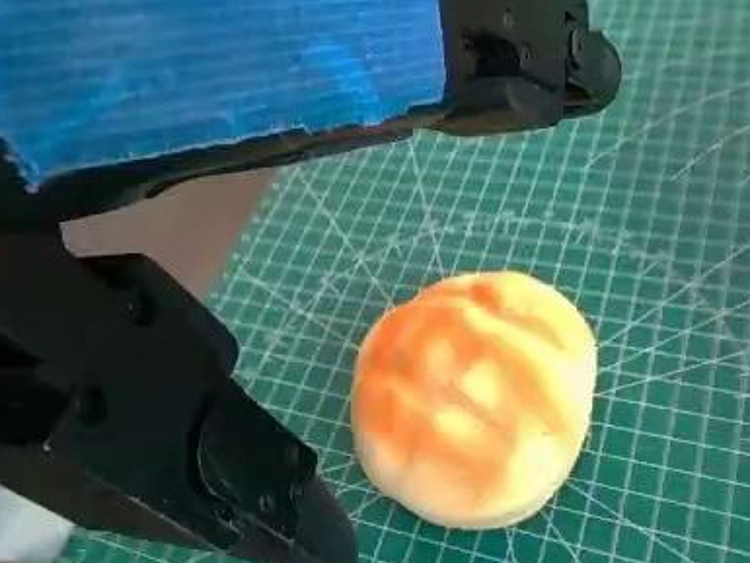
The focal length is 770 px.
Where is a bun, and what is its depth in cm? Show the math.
Position in the image: (474, 396)
Edges: (474, 273), (474, 528)
Span in the image = 528 − 273 = 255 px
Real span ≈ 7.5 cm
Depth = focal length × real span / span in the image = 770 × 7.5 / 255 = 22.6 cm
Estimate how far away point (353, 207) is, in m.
0.323
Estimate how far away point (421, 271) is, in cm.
29.5
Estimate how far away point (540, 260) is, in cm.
28.6
